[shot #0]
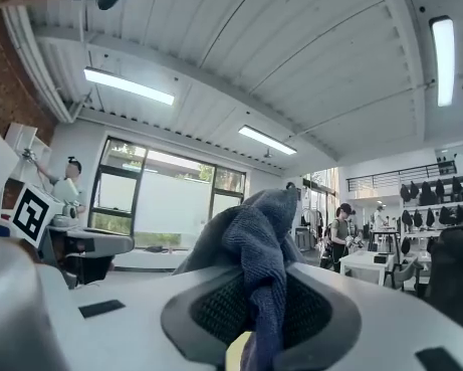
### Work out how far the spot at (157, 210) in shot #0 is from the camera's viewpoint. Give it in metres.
3.38 m

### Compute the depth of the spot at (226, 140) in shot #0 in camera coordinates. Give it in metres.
3.45 m

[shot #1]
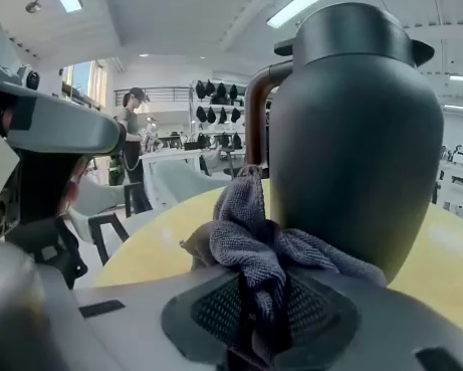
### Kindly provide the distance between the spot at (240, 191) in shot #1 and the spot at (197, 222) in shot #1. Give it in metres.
0.19 m

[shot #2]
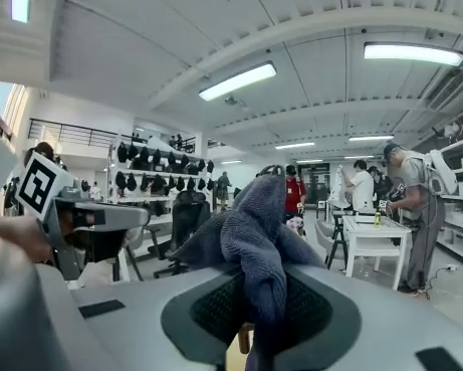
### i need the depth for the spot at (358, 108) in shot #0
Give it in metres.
1.60 m

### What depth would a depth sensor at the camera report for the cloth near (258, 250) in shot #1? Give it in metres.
0.08 m

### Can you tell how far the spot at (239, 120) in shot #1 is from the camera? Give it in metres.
2.69 m

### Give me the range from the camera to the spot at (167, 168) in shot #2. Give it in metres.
2.89 m

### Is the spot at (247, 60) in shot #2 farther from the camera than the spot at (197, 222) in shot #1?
yes

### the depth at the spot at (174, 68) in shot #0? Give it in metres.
1.51 m

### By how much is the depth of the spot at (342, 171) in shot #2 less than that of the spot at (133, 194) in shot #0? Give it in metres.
1.14 m

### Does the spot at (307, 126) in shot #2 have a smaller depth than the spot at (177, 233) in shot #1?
no

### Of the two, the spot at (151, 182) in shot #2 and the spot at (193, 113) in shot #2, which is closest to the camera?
the spot at (151, 182) in shot #2

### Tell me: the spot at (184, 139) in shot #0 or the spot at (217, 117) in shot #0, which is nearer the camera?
the spot at (217, 117) in shot #0

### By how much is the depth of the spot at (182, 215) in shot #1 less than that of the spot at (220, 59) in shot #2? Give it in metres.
1.32 m

